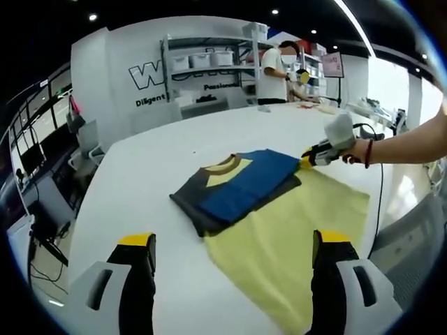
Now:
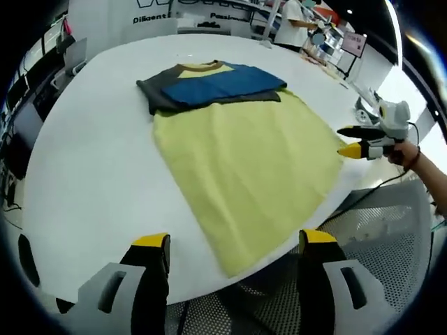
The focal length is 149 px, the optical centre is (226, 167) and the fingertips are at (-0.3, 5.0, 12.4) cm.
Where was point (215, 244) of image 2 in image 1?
[280, 323]
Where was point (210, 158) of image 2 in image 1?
[262, 266]
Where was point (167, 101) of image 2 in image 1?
[211, 220]
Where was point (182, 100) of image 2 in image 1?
[223, 216]
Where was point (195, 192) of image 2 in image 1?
[258, 294]
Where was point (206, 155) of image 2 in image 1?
[258, 264]
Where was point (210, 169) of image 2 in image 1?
[264, 274]
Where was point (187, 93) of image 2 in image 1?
[224, 206]
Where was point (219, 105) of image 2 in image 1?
[255, 212]
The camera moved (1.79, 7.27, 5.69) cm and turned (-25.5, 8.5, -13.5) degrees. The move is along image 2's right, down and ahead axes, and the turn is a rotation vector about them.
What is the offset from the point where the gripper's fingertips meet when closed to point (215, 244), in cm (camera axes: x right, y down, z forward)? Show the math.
Same point in image 1: (280, 323)
Lens distortion: too large to triangulate
Depth by eye ≈ 13.5 cm
Right of the camera ≈ -1.2 cm
Down from the camera ≈ 7.7 cm
From the fingertips = (right, down, depth) - fingertips = (-1.2, 7.7, 13.5) - (-0.3, 5.0, 12.4) = (-0.9, 2.7, 1.1) cm
Between the fingers? no
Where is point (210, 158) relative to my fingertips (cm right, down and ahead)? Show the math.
Same point in image 1: (262, 266)
Lens distortion: too large to triangulate
Depth by eye ≈ 18.4 cm
Right of the camera = (x - centre x) · depth / focal length = (210 - 226) · 18.4 / 149 = -2.0 cm
Down from the camera = (y - centre y) · depth / focal length = (158 - 167) · 18.4 / 149 = -1.1 cm
From the fingertips = (right, down, depth) - fingertips = (-2.0, -1.1, 18.4) - (-0.3, 5.0, 12.4) = (-1.7, -6.1, 6.0) cm
Between the fingers? no
